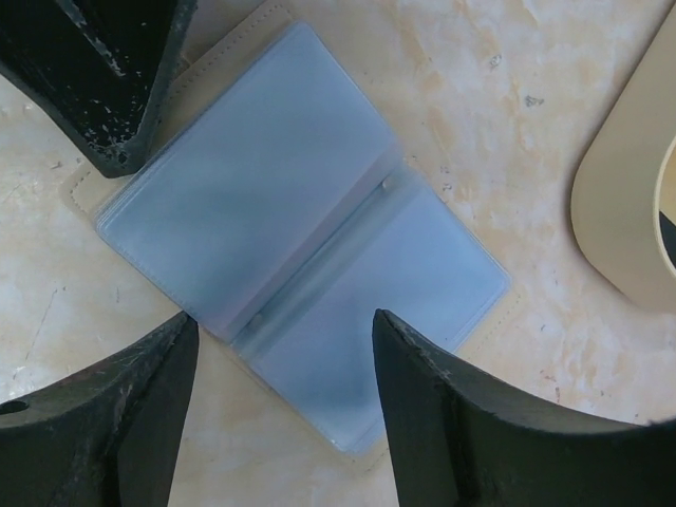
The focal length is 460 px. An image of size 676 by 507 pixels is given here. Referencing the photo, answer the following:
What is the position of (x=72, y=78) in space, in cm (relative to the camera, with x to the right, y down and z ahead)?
(-6.4, -4.2, 10.4)

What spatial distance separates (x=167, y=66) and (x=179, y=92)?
0.158 feet

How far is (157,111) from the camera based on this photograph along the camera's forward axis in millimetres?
117

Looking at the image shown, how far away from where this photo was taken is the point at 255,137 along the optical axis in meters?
0.14

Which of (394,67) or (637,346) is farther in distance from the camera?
(637,346)

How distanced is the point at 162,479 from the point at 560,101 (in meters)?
0.21

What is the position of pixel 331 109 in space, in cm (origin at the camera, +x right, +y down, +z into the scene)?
(-0.3, -4.9, 15.6)

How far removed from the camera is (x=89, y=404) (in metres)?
0.07

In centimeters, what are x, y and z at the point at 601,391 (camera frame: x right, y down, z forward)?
(13.0, 6.9, 23.7)

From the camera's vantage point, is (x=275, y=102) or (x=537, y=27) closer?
(x=275, y=102)

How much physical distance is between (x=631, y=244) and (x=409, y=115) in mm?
101

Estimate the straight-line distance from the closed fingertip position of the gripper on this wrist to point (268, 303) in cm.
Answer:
1.4

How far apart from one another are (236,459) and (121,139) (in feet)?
0.40

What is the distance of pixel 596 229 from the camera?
0.20 metres

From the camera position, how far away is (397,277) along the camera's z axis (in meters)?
0.18

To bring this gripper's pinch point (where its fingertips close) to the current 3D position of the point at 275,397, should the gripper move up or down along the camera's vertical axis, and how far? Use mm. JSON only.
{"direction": "down", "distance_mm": 34}

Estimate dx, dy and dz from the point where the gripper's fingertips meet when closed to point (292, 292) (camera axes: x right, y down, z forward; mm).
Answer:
(1, -8, 14)

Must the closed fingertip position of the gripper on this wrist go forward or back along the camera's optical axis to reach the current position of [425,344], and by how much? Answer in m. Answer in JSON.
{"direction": "back", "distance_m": 0.035}

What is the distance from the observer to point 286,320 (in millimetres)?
161

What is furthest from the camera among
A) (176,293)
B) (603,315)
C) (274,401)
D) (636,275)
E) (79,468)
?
(603,315)

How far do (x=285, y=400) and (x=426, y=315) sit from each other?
6.5 centimetres

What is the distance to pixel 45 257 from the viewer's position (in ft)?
0.46

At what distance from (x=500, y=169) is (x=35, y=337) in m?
0.19

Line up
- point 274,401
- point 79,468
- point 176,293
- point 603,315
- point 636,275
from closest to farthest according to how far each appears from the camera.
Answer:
point 79,468 → point 176,293 → point 274,401 → point 636,275 → point 603,315

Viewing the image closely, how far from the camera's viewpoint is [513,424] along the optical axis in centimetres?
6.3

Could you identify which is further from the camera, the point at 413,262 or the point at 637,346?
the point at 637,346

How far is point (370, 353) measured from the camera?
177 mm
